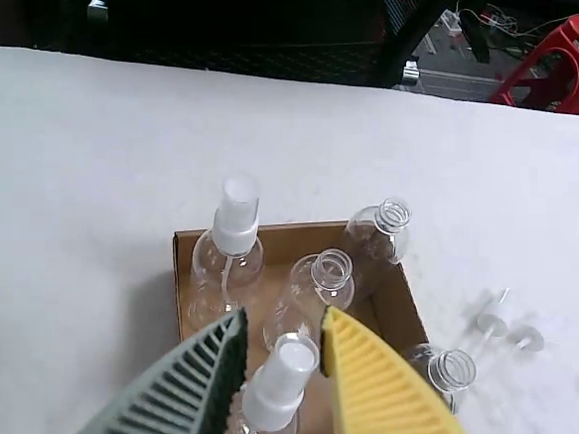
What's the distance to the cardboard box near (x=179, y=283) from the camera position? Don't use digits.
thirty-one centimetres
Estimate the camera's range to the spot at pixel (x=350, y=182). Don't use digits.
forty centimetres
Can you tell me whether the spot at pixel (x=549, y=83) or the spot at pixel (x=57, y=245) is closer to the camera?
the spot at pixel (x=57, y=245)
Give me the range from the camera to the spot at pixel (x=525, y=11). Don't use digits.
two hundred fifteen centimetres
